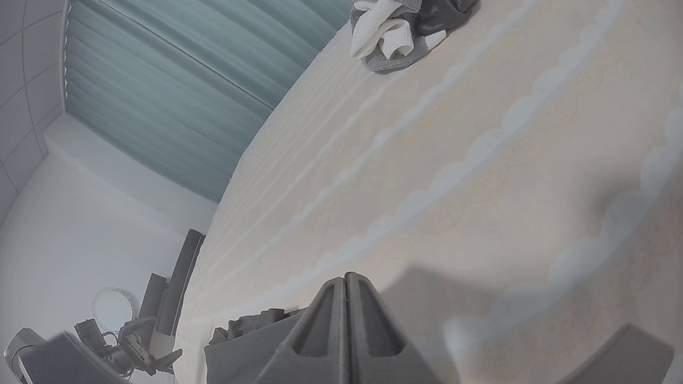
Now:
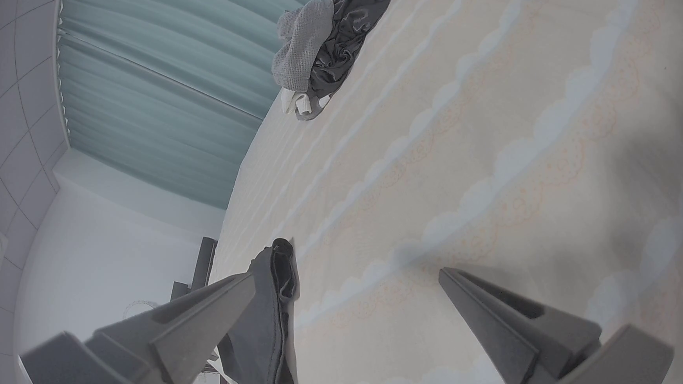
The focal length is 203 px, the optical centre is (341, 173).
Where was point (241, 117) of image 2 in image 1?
[250, 102]
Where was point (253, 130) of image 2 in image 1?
[260, 120]
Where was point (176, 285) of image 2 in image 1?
[154, 277]
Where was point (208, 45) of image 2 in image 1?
[226, 18]
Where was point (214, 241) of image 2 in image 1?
[201, 235]
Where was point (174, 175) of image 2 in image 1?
[167, 158]
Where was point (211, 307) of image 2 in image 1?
on the gripper
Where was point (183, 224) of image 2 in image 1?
[170, 211]
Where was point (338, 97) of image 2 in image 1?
[472, 32]
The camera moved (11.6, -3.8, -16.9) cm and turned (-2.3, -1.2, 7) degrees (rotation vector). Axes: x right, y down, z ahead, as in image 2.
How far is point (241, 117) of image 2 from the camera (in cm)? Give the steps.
In image 1: (250, 102)
Lens distortion: too large to triangulate
Estimated depth ≈ 170.2 cm
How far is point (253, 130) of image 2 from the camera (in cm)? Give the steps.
In image 1: (260, 120)
Lens distortion: small
Without the rotation = (260, 120) rotated by (2.3, 1.2, -7) degrees = (258, 122)
Shift in y = 122 - 130 = -8 px, too small to triangulate
Estimated depth ≈ 182.3 cm
